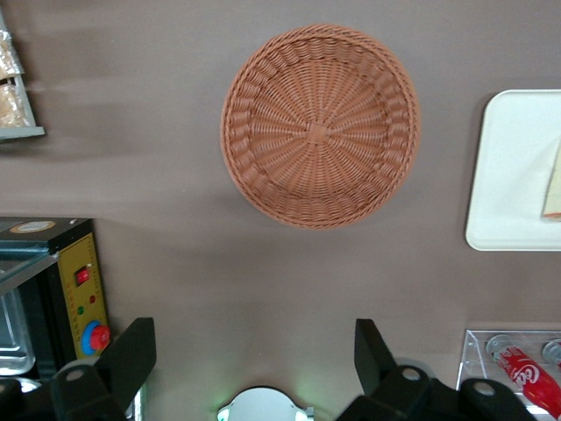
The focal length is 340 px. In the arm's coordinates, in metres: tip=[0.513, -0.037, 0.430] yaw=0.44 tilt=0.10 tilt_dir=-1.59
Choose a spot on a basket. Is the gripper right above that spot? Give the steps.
Basket: pixel (320, 113)
Where the gripper would land: (285, 182)
Offset right in the image ≈ 0.056 m
Offset up in the image ≈ 0.110 m
Image right, in the arm's axes = (cos(yaw), sin(yaw)) = (cos(0.44), sin(0.44)) = (0.905, 0.426)
Image up, in the arm's axes = (-sin(yaw), cos(yaw)) = (-0.426, 0.905)
Move = offset right · image right + offset up · image up = 0.056 · (0.905, 0.426) + 0.110 · (-0.426, 0.905) = (0.004, 0.123) m
Target = tip + move = (0.513, -0.037) + (0.004, 0.123) = (0.517, 0.086) m
Distance to move = √(0.004² + 0.123²) = 0.123 m
Lined up (within 0.02 m)? 0.123 ≥ 0.02, so no
